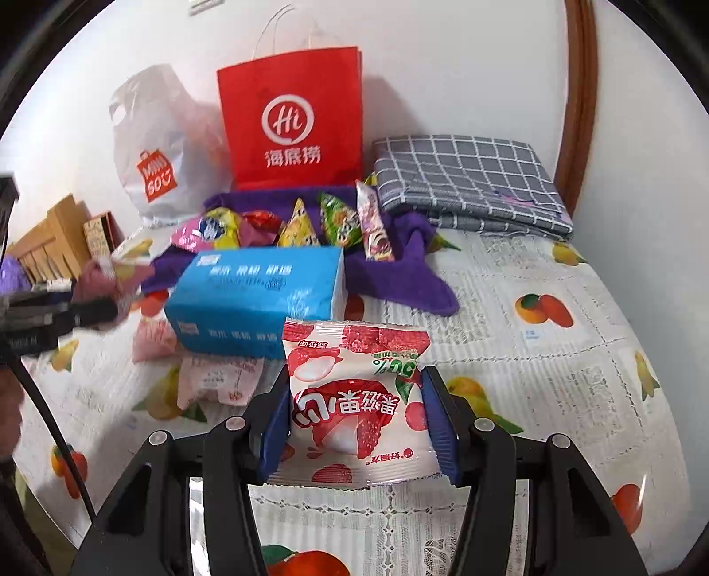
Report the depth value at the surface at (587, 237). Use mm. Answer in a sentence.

The estimated depth of the surface at (587, 237) from the camera is 444 mm.

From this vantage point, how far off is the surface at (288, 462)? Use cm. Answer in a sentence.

The surface at (288, 462) has a depth from the camera of 8.9 cm.

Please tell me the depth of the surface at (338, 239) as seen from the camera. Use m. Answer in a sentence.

The surface at (338, 239) sits 0.327 m from the camera.

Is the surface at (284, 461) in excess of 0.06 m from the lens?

yes

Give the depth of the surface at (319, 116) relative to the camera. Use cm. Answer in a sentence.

Along the camera's viewing axis, the surface at (319, 116) is 34.5 cm out.

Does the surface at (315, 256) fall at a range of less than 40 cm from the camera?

yes

